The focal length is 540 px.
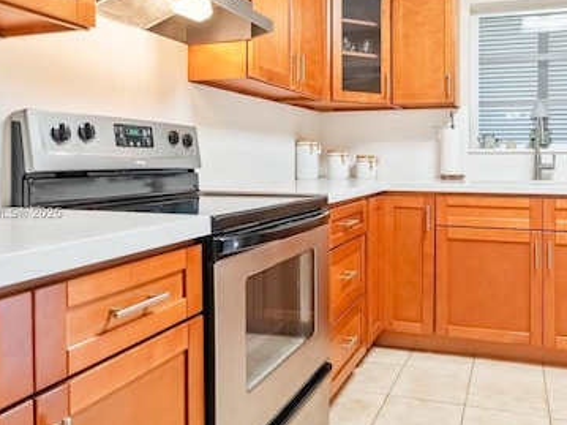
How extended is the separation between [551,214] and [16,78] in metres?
2.24

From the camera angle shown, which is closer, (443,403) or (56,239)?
(56,239)

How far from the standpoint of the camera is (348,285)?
2.37 m

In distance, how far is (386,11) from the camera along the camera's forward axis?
10.2 ft

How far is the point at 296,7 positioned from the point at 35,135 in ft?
4.89

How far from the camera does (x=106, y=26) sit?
191 cm

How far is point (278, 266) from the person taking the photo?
5.23 ft

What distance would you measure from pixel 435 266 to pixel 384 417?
0.93 meters

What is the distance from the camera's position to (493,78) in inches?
128

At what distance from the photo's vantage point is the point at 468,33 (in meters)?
3.22

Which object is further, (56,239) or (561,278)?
(561,278)

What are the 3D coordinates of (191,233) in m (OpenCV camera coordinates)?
(-0.19, 0.04, 1.18)

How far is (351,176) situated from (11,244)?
2769mm

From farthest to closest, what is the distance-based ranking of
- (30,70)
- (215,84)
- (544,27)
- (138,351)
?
(544,27) > (215,84) > (30,70) > (138,351)

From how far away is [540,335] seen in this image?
252 centimetres

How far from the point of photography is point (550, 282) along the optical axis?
2495mm

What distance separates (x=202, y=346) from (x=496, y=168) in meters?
2.47

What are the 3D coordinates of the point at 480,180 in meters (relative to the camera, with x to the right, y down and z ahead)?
(1.22, -0.20, 3.18)

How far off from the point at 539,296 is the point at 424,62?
1468 mm

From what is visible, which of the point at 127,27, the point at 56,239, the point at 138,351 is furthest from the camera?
the point at 127,27

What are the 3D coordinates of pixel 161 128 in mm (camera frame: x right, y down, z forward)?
(-433, -307, 2066)

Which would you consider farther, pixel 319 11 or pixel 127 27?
pixel 319 11

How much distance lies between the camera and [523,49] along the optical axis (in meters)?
3.15
